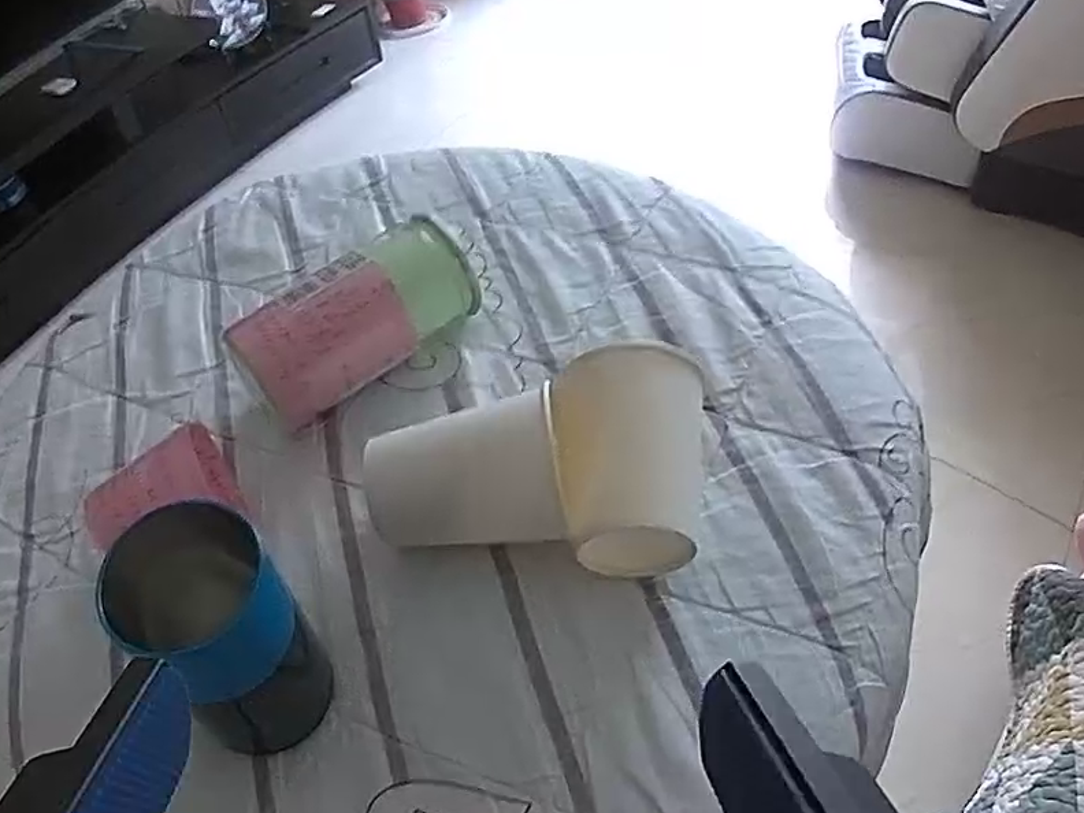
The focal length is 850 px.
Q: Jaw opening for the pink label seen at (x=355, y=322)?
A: 8.6 cm
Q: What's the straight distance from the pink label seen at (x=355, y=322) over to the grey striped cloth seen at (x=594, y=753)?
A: 23.9 cm
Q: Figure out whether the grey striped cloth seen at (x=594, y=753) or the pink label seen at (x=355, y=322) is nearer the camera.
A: the grey striped cloth
